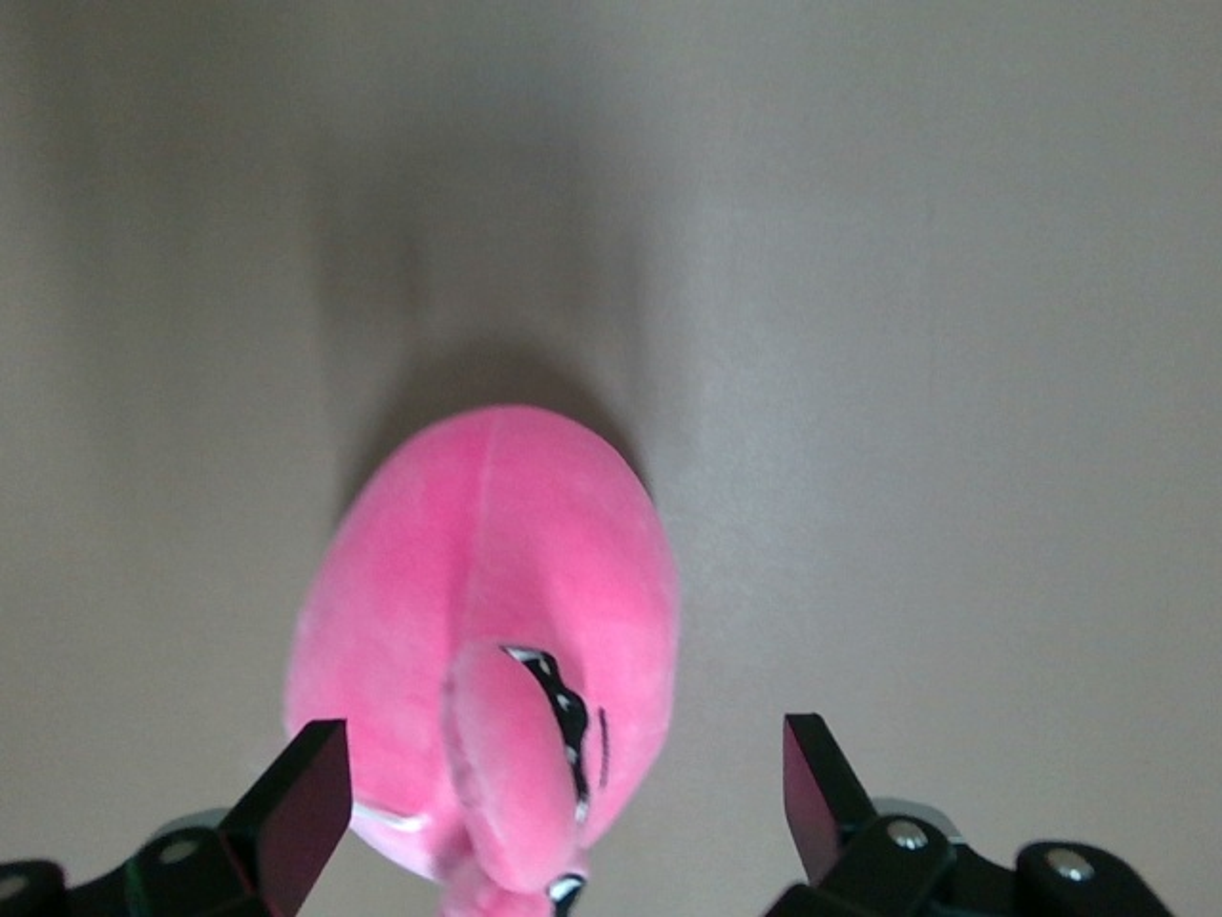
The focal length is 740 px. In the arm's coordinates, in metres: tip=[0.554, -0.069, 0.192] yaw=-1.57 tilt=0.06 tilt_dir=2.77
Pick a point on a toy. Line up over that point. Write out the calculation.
Toy: pixel (489, 619)
Spot straight below the gripper: (584, 606)
Offset right in the picture: about -0.028 m
Offset up in the picture: about 0.002 m
Picture right, in the arm's axes = (cos(yaw), sin(yaw)) = (cos(-1.57), sin(-1.57)) = (0.001, -1.000)
Picture up, in the arm's axes = (-sin(yaw), cos(yaw)) = (1.000, 0.001)
Move = offset right * picture right + offset up * picture up = -0.028 * (0.001, -1.000) + 0.002 * (1.000, 0.001) = (0.002, 0.028) m
Target = tip + move = (0.554, -0.069) + (0.002, 0.028) = (0.556, -0.041) m
Distance to move = sqrt(0.002^2 + 0.028^2) = 0.028 m
Lined up before moving (within 0.02 m)? 0.028 >= 0.02, so no
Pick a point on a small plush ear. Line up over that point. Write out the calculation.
Small plush ear: pixel (510, 772)
Spot straight below the gripper: (584, 606)
Offset right in the picture: about -0.015 m
Offset up in the picture: about -0.019 m
Picture right, in the arm's axes = (cos(yaw), sin(yaw)) = (cos(-1.57), sin(-1.57)) = (0.001, -1.000)
Picture up, in the arm's axes = (-sin(yaw), cos(yaw)) = (1.000, 0.001)
Move = offset right * picture right + offset up * picture up = -0.015 * (0.001, -1.000) + (-0.019) * (1.000, 0.001) = (-0.019, 0.015) m
Target = tip + move = (0.554, -0.069) + (-0.019, 0.015) = (0.535, -0.054) m
Distance to move = sqrt((-0.019)^2 + 0.015^2) = 0.024 m
Lined up before moving (within 0.02 m)? 0.024 >= 0.02, so no
